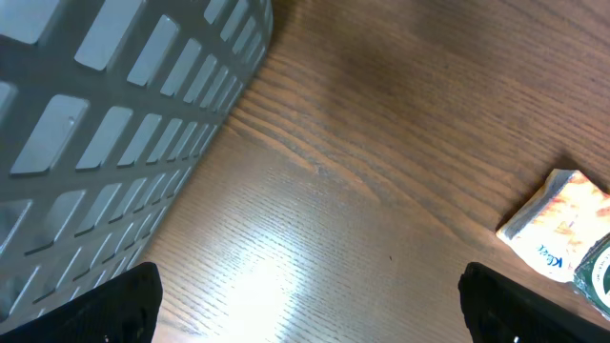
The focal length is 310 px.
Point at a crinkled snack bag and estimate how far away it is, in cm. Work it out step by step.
Location: (559, 224)
Edge pixels: (528, 264), (594, 185)
Apparent span = √((594 − 528)² + (264 − 185)²) = 103 px
Real span ≈ 7.6 cm
Distance = focal length × real span ÷ apparent span = 310 × 7.6 ÷ 103 = 22.9 cm
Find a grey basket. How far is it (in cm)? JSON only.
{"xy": [128, 70], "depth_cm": 11.5}
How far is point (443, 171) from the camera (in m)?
0.27
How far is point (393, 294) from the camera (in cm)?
27.1
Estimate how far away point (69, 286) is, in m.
0.18
